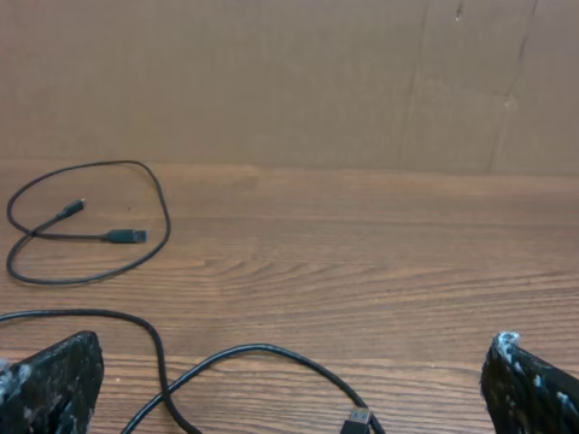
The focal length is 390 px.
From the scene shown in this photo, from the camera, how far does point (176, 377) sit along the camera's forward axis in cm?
28.3

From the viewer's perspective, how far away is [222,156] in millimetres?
623

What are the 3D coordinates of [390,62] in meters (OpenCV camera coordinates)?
(0.142, -0.219, 0.549)

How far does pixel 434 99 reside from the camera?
57.2 cm

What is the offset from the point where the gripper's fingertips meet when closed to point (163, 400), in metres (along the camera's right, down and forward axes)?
(-0.085, 0.089, 0.166)

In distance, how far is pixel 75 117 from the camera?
1.974 ft

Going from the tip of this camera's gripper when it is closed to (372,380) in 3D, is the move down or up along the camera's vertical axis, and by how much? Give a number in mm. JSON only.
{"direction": "down", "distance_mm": 86}

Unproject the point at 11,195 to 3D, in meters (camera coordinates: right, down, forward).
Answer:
(-0.368, -0.028, 0.523)

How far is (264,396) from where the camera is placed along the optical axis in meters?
0.27

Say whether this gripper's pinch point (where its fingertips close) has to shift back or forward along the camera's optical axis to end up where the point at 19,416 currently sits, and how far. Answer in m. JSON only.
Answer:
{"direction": "back", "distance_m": 0.027}

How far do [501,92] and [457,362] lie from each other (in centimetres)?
43.6

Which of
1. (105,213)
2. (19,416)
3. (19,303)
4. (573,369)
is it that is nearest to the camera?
(19,416)

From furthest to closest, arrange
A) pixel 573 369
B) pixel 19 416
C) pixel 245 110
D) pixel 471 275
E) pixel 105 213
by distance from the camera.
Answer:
pixel 245 110
pixel 105 213
pixel 471 275
pixel 573 369
pixel 19 416

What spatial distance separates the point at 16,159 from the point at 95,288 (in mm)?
404

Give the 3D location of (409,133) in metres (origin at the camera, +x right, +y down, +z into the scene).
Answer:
(0.184, -0.129, 0.597)

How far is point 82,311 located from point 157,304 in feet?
0.20

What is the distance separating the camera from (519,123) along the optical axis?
0.58 metres

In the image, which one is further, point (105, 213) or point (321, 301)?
point (105, 213)

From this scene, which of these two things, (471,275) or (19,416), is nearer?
(19,416)

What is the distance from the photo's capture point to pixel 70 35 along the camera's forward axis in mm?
546

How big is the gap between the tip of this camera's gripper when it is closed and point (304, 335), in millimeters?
234

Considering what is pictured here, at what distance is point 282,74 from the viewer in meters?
0.56

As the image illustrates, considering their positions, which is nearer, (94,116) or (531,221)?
(531,221)

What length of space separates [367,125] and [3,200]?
0.51 metres

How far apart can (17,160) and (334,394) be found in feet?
2.06

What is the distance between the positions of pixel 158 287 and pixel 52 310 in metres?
0.09

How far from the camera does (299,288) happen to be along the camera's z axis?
1.218 ft
